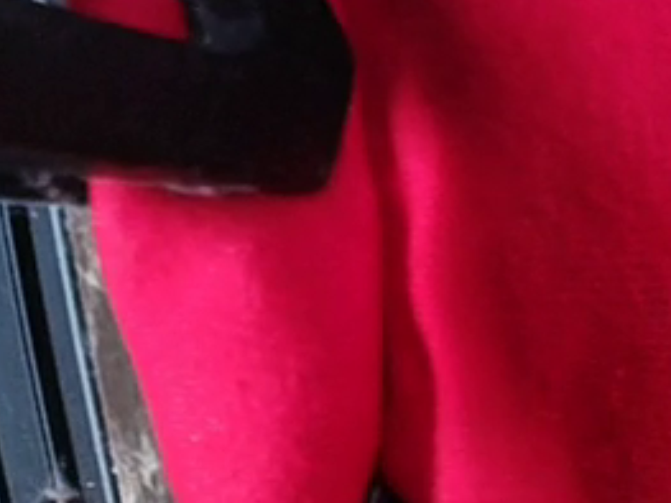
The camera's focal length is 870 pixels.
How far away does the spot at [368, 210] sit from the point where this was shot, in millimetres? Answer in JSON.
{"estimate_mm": 75}

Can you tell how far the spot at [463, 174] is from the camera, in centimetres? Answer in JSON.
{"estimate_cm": 6.9}

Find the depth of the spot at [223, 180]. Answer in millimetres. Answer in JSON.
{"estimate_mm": 65}

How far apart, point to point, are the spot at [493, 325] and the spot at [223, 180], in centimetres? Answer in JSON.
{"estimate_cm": 2.4}

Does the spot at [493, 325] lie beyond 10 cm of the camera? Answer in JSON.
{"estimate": false}

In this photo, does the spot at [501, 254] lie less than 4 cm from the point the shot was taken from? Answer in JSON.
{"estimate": false}

